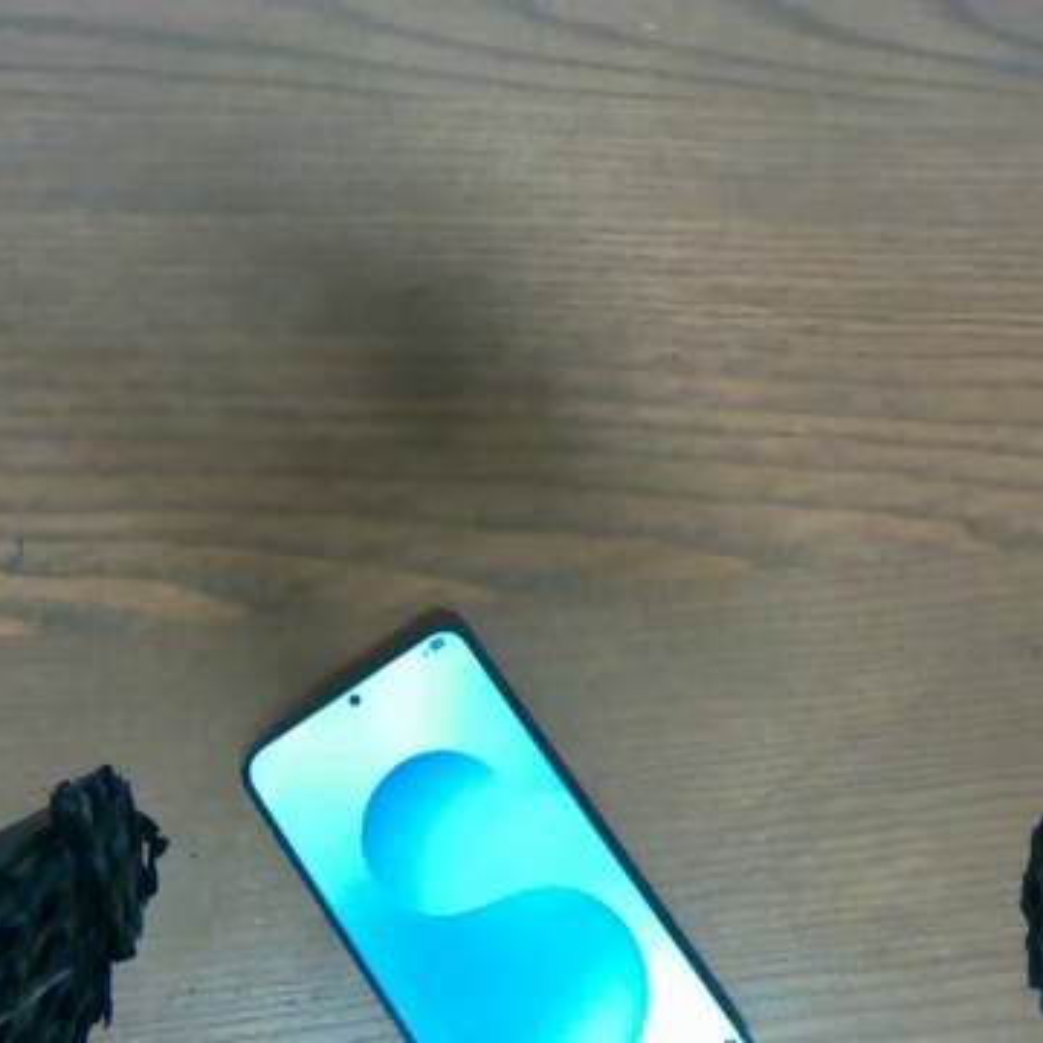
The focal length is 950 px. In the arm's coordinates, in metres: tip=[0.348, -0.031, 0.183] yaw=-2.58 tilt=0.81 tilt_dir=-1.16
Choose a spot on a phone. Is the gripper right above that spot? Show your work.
Phone: at (499, 916)
Spot straight below the gripper: (480, 857)
Offset right in the picture ≈ 0.006 m
Offset up in the picture ≈ -0.015 m
Picture right, in the arm's axes = (cos(yaw), sin(yaw)) = (cos(-2.58), sin(-2.58)) = (-0.846, -0.533)
Picture up, in the arm's axes = (-sin(yaw), cos(yaw)) = (0.533, -0.846)
Move = offset right × picture right + offset up × picture up = 0.006 × (-0.846, -0.533) + (-0.015) × (0.533, -0.846) = (-0.013, 0.009) m
Goal = tip + move = (0.348, -0.031) + (-0.013, 0.009) = (0.335, -0.022) m
Distance to move = √((-0.013)² + 0.009²) = 0.016 m
Lined up (within 0.02 m)? 0.016 < 0.02, so yes
